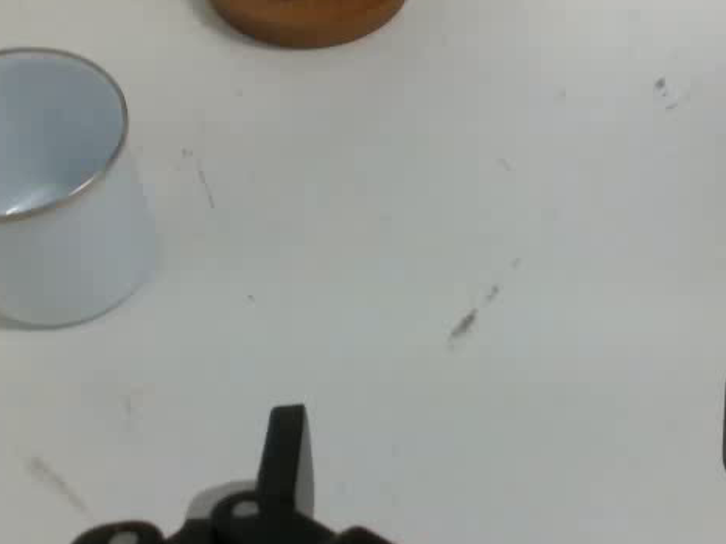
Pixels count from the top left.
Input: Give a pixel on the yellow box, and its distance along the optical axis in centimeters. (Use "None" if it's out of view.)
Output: None
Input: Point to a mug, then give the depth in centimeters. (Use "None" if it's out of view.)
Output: 25,191, 52.1 cm
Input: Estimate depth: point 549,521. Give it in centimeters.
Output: Around 43.1 cm.
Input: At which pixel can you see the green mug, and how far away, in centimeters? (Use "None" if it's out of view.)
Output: None
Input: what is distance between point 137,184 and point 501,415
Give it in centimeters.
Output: Around 21.2 cm.
